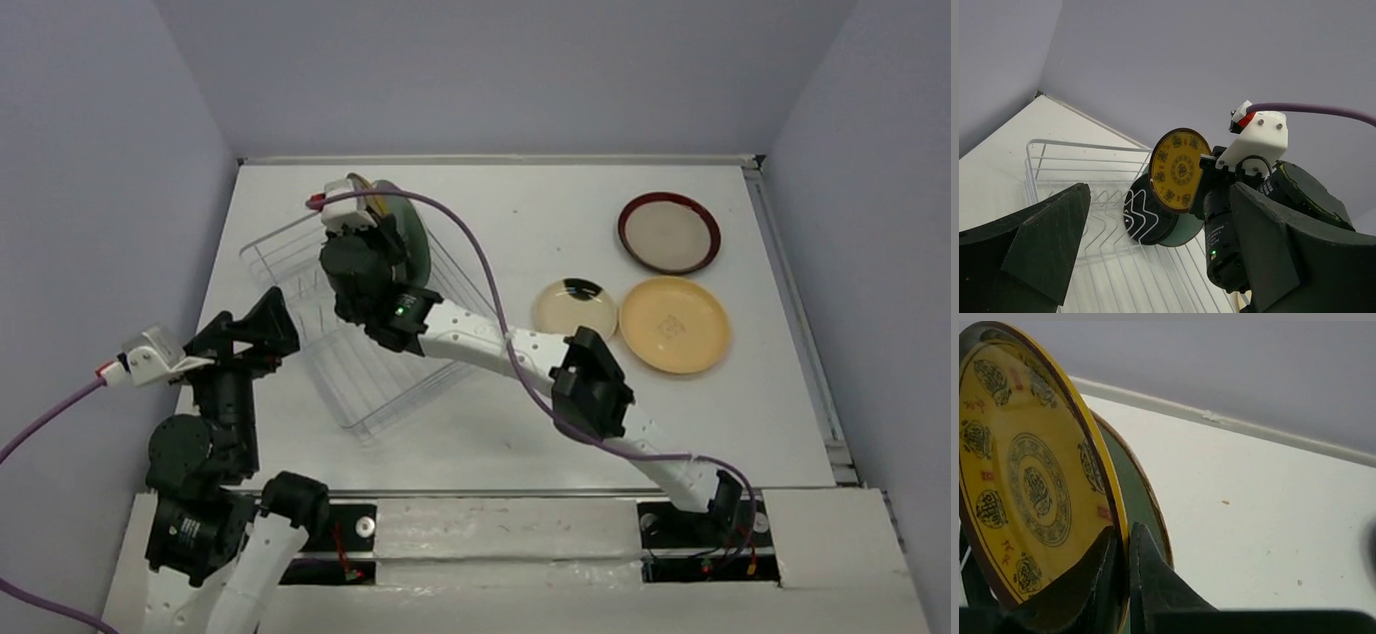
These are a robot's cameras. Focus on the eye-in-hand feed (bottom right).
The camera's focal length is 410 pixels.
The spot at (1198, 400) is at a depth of 608 mm.
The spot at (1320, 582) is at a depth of 501 mm.
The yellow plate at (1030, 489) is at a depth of 192 mm.
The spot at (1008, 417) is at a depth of 186 mm.
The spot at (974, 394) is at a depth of 192 mm.
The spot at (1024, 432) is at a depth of 181 mm.
